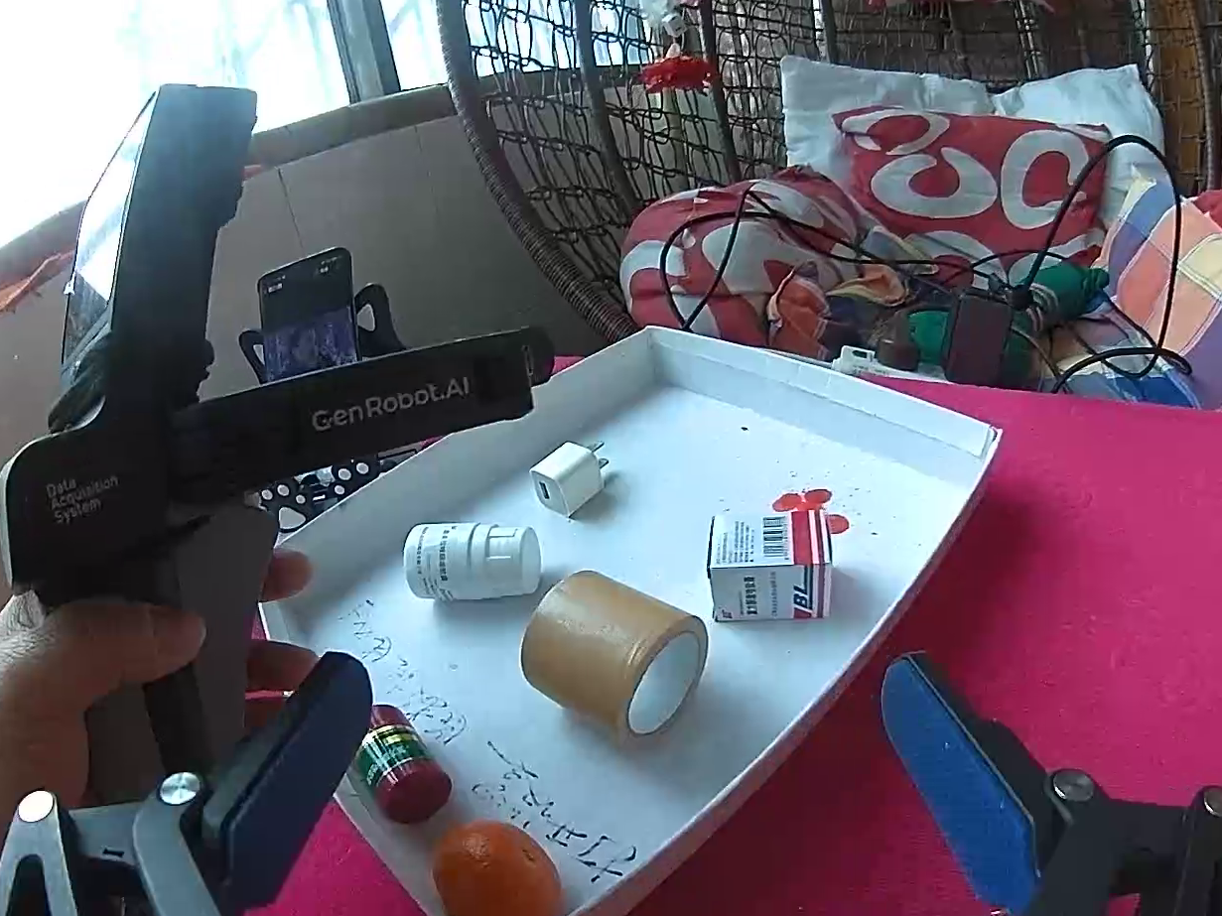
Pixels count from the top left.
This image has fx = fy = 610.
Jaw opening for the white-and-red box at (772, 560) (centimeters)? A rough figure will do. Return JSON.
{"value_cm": 5}
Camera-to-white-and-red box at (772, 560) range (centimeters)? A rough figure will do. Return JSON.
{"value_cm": 23}
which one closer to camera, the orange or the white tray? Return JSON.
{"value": "orange"}
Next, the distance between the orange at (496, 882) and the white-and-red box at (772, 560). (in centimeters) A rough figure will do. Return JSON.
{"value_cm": 15}
